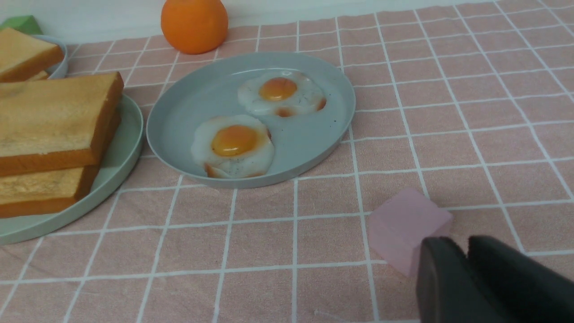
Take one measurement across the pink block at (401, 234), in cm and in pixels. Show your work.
Real size ≈ 4.7 cm
Opposite edges: (383, 258), (429, 199)
Size in the image = √((429 − 383)² + (258 − 199)²) = 75 px
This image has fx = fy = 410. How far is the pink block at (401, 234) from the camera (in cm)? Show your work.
Distance from the camera = focal length × real size / size in the image = 410 × 4.7 / 75 = 25.7 cm
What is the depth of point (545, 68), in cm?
38.9
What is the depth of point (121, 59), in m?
0.497
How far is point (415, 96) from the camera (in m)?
0.380
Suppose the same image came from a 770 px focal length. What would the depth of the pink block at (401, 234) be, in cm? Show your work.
Distance from the camera = focal length × real size / size in the image = 770 × 4.7 / 75 = 48.3 cm
